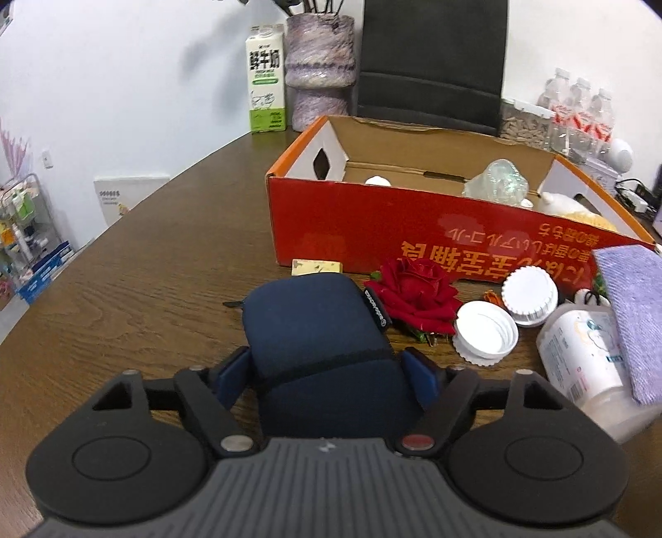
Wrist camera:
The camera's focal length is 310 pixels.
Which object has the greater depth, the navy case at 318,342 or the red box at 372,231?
the red box
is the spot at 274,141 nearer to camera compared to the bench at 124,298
no
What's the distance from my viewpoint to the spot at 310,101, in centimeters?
around 51.1 centimeters
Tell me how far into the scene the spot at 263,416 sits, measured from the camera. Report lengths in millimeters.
around 122 millimeters
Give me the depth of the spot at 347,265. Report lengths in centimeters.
around 21.8 centimeters
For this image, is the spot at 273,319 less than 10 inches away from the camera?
yes
